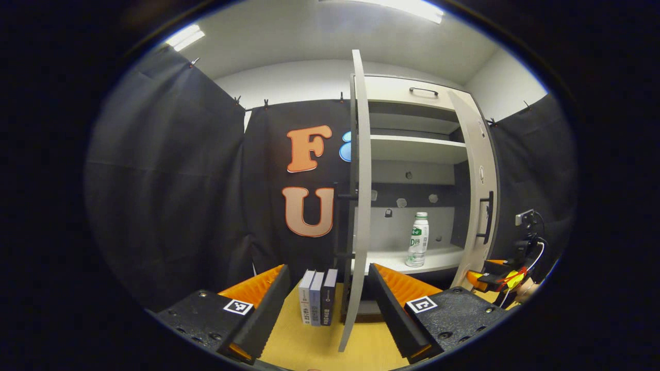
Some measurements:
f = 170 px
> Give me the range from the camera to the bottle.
42.9 centimeters
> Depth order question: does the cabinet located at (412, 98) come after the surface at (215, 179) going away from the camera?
nope
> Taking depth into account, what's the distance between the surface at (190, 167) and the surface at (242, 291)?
71.1 centimeters
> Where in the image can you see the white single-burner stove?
not in frame
